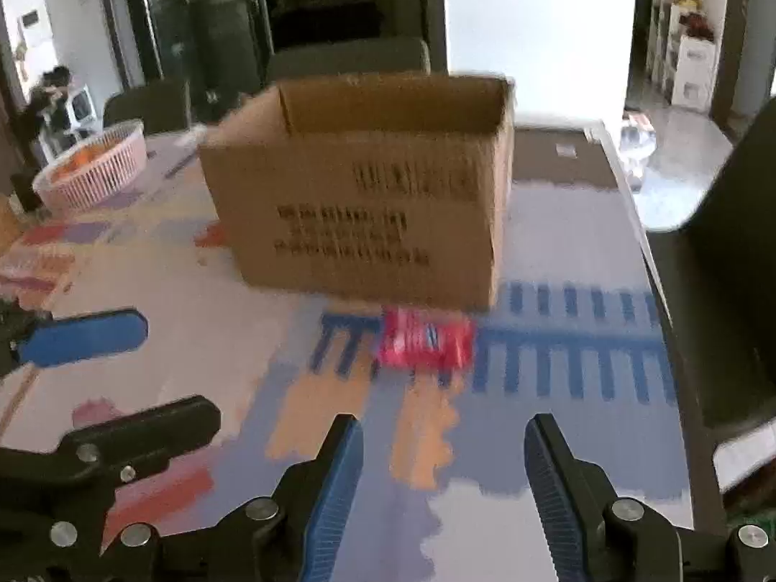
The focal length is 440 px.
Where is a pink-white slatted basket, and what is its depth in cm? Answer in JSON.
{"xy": [79, 191], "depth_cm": 54.8}
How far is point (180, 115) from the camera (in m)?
0.816
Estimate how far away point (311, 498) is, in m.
0.079
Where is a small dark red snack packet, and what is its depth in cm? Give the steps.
Pixel: (415, 341)
Edges: (382, 335), (472, 348)
Apparent span = √((472 - 382)² + (348 - 335)²) = 91 px
Physical span ≈ 6.3 cm
Depth = focal length · physical span / apparent span = 440 · 6.3 / 91 = 30.5 cm
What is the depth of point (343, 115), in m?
0.398
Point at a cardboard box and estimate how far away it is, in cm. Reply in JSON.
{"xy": [371, 188], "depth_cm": 28.6}
